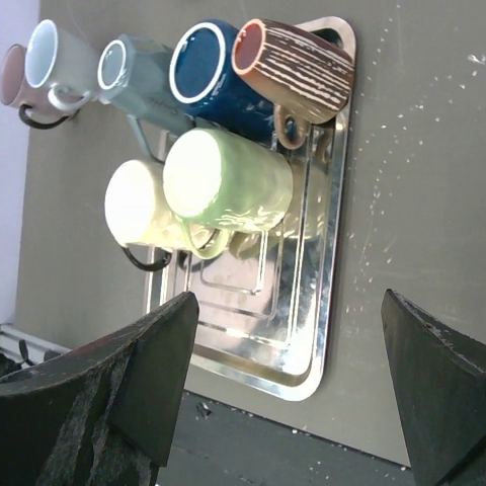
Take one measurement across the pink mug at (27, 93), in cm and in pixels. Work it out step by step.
Actual size ≈ 12.0 cm
Endpoints: (3, 61), (52, 127)
Size in pixels = √((52 − 3)² + (127 − 61)²) = 82 px
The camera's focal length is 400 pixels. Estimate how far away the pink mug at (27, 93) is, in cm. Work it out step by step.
Depth = focal length × actual size / size in pixels = 400 × 12.0 / 82 = 58.5 cm
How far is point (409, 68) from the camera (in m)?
0.320
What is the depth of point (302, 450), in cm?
35.4
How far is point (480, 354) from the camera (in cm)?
8.9
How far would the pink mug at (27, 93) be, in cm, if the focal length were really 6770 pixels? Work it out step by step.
Depth = focal length × actual size / size in pixels = 6770 × 12.0 / 82 = 990.7 cm
